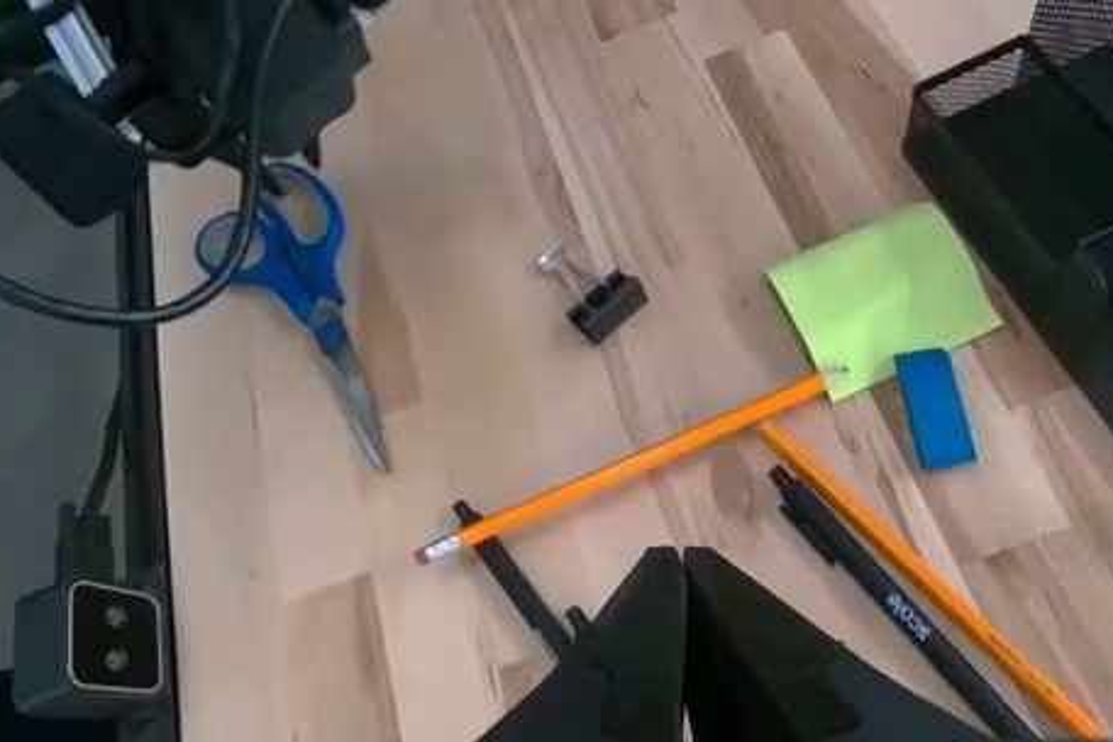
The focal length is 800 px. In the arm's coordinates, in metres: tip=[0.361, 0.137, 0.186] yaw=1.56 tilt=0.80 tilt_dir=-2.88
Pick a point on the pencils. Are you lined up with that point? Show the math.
Pencils: at (638, 464)
Spot straight below the gripper: (792, 706)
Offset right in the picture: about -0.051 m
Offset up in the picture: about 0.091 m
Picture right, in the arm's axes = (cos(yaw), sin(yaw)) = (cos(1.56), sin(1.56)) = (0.011, 1.000)
Picture up, in the arm's axes = (-sin(yaw), cos(yaw)) = (-1.000, 0.011)
Move = offset right * picture right + offset up * picture up = -0.051 * (0.011, 1.000) + 0.091 * (-1.000, 0.011) = (-0.092, -0.050) m
Target = tip + move = (0.361, 0.137) + (-0.092, -0.050) = (0.269, 0.087) m
Length of the move = sqrt((-0.092)^2 + (-0.050)^2) = 0.105 m
Lined up (within 0.02 m)? 0.105 >= 0.02, so no
